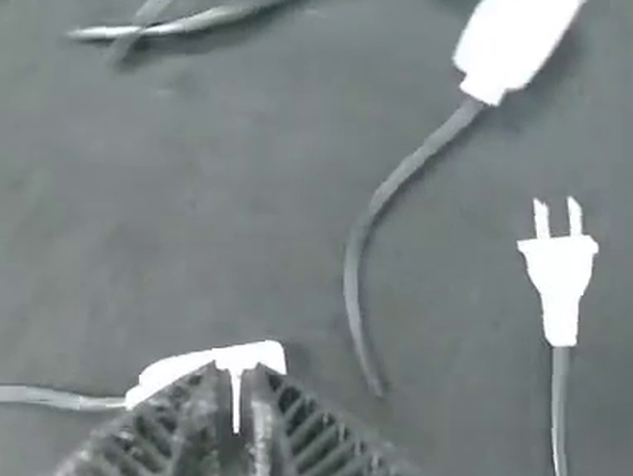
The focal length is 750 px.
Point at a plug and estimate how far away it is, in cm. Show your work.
Pixel: (559, 261)
Edges: (530, 280), (592, 261)
Size in pixels = √((592 − 530)² + (280 − 261)²) = 65 px
Actual size ≈ 2.5 cm
Depth = focal length × actual size ÷ size in pixels = 750 × 2.5 ÷ 65 = 28.8 cm
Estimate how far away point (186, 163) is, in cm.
29.5
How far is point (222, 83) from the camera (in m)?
0.296
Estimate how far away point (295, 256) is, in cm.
29.3
